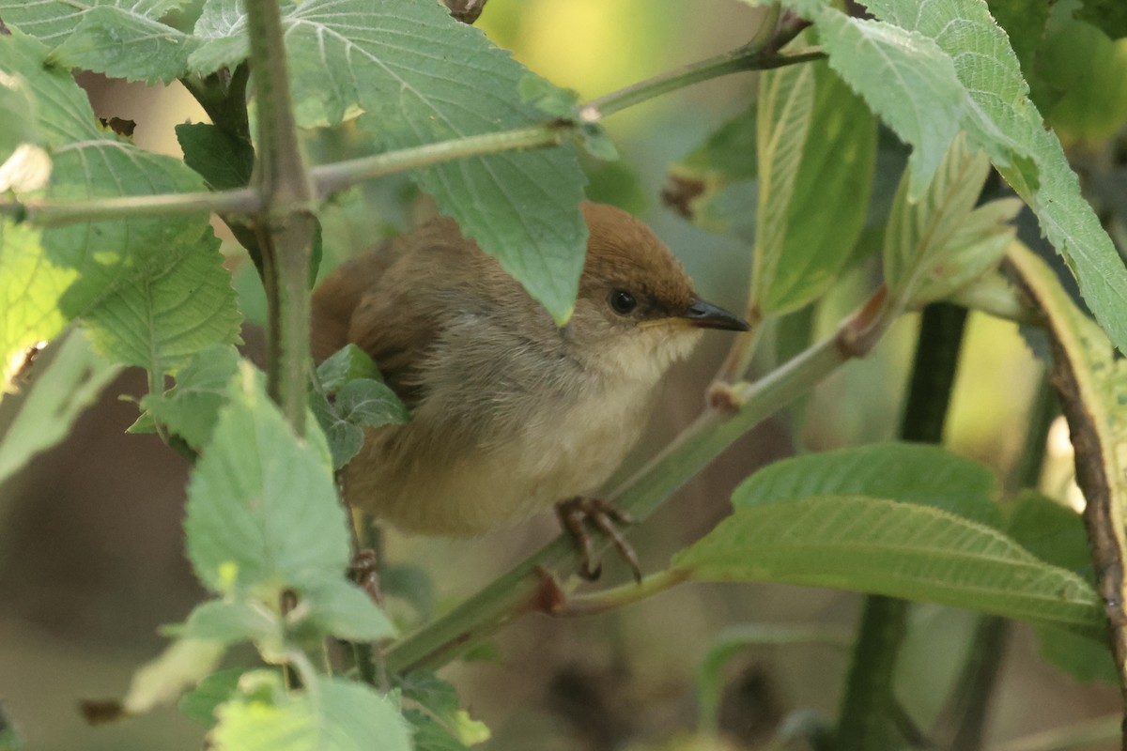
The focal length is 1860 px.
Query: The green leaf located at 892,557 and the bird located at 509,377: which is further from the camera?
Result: Probably the bird.
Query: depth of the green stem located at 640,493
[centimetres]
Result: Estimated at 30.2 centimetres.
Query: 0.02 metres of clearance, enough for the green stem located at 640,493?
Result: yes
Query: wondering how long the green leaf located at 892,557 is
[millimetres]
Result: Best guess, 61 millimetres.
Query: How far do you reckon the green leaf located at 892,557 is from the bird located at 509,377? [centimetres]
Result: That's roughly 9.7 centimetres.
